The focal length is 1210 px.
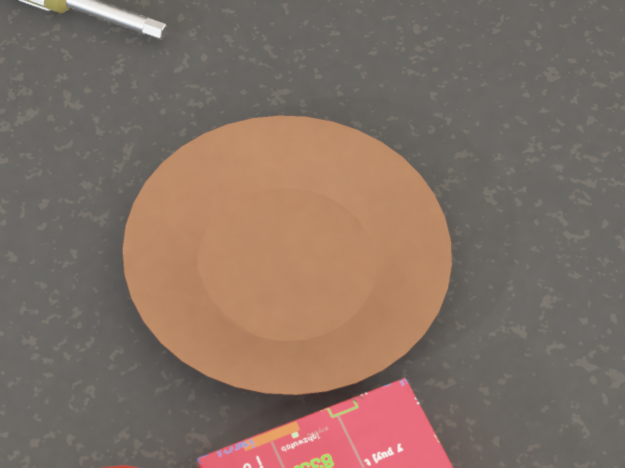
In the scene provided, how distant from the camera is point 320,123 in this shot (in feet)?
1.845

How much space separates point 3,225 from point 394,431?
8.06 inches

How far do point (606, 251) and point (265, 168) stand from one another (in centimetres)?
15.9

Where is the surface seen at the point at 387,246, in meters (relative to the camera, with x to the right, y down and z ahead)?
(0.033, 0.006, 0.540)

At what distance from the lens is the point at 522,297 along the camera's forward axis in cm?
53.7

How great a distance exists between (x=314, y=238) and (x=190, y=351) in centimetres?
8.4

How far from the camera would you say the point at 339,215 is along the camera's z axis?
0.551m

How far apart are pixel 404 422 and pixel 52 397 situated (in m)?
0.147

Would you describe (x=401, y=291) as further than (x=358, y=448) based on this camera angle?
Yes

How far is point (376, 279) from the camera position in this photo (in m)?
0.534

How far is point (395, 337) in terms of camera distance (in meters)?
0.506

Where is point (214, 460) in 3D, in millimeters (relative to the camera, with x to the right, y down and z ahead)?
(-37, 86, 459)

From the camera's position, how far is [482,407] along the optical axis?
507 mm

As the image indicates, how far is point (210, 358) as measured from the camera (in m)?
0.497

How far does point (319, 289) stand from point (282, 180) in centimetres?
5.9

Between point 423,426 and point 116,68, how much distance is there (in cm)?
24.6

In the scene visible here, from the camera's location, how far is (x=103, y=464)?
0.486 metres

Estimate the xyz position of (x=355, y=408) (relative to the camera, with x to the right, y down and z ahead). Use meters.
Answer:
(0.017, 0.068, 0.474)

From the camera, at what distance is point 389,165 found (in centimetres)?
55.3

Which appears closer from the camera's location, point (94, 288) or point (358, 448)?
point (358, 448)
